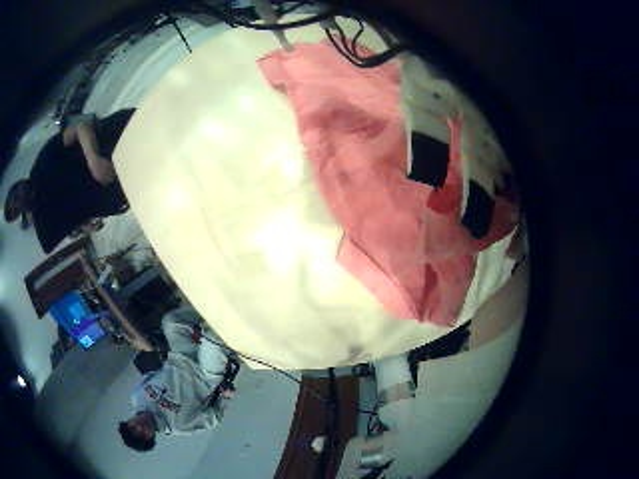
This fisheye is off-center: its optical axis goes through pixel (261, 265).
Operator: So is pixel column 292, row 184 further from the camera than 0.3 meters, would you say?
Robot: no
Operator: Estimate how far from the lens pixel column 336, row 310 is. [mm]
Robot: Somewhere near 236 millimeters.
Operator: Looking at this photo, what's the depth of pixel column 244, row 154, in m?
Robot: Pixel column 244, row 154 sits about 0.165 meters away.
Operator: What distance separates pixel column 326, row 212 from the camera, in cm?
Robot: Roughly 17.1 centimeters.
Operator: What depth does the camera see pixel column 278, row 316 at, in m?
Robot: Approximately 0.282 meters.
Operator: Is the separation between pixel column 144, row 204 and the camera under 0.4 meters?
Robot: yes
